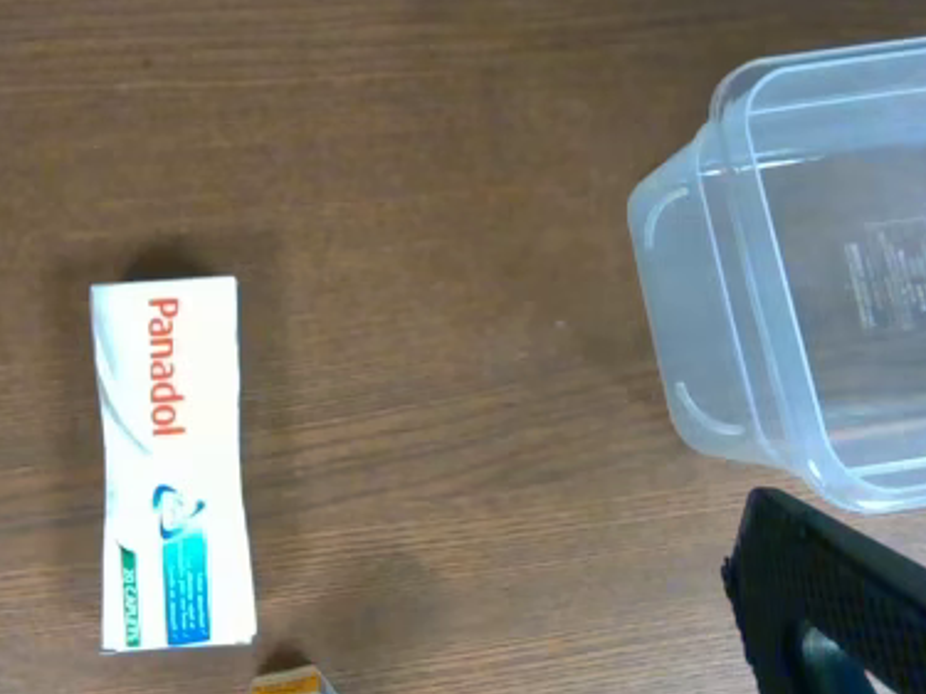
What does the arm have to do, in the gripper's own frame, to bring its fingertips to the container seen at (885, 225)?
Right by 22.6 centimeters, down by 6.5 centimeters and forward by 23.8 centimeters.
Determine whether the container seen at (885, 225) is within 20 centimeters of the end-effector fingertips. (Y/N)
N.
